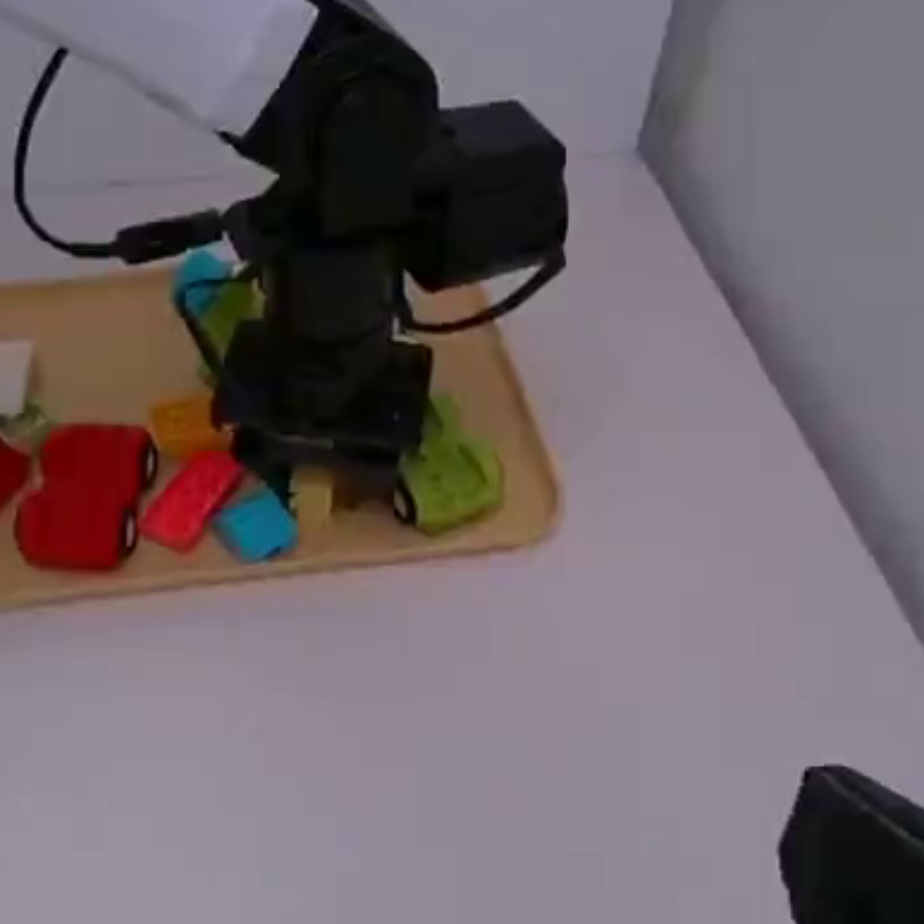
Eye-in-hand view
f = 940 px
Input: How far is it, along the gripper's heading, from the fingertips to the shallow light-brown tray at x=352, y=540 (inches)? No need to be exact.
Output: 15
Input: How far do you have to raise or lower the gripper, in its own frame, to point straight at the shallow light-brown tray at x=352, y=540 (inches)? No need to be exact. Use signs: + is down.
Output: 7
